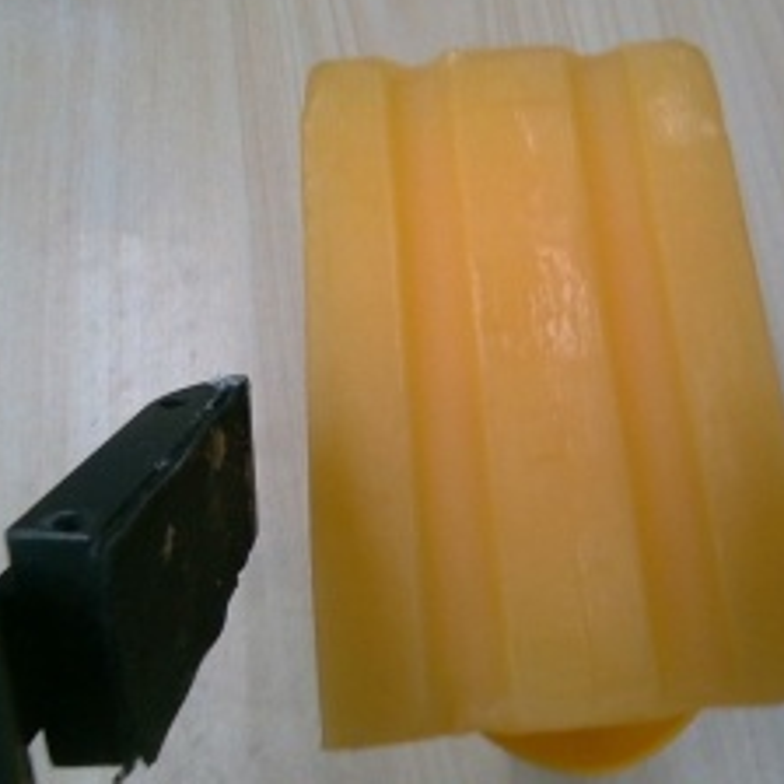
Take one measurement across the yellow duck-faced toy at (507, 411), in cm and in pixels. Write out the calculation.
Actual size ≈ 7.1 cm
Opposite edges: (308, 423), (783, 396)
Size in the image = sqrt((783 - 308)^2 + (423 - 396)^2) = 476 px
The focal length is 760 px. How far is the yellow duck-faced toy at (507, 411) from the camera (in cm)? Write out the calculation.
Depth = focal length * actual size / size in the image = 760 * 7.1 / 476 = 11.3 cm
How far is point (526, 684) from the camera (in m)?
0.102
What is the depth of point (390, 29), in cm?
23.5
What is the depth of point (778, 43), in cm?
23.4
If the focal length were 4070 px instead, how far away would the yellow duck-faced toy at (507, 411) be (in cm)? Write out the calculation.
Depth = focal length * actual size / size in the image = 4070 * 7.1 / 476 = 60.7 cm
